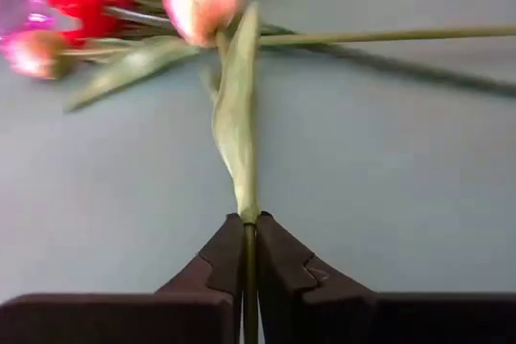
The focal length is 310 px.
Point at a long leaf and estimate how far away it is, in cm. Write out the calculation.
Location: (162, 51)
Edges: (122, 54), (135, 81)
Span in pixels = √((135 − 122)² + (81 − 54)²) = 30 px
Physical span ≈ 1.9 cm
Depth = focal length × physical span / span in pixels = 310 × 1.9 / 30 = 19.6 cm
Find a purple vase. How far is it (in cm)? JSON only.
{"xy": [3, 17], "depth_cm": 26.6}
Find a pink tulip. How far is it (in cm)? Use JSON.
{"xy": [199, 15], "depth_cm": 15.1}
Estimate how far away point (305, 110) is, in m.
0.15
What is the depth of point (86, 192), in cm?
16.6
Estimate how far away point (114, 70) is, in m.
0.20
